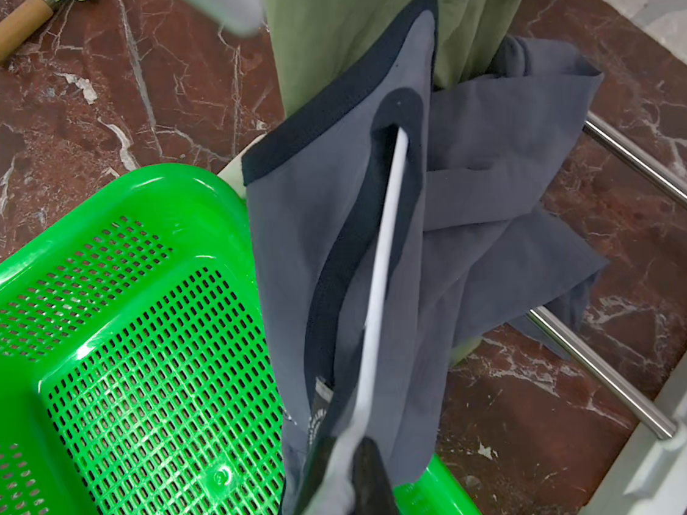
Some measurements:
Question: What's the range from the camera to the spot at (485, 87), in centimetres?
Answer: 29.7 centimetres

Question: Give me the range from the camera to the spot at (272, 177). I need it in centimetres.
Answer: 21.9 centimetres

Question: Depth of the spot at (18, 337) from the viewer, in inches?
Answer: 12.1 inches

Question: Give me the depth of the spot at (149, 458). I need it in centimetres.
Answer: 33.0 centimetres

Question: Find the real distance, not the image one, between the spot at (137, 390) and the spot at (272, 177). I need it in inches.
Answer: 8.9 inches

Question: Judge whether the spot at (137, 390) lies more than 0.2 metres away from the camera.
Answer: yes

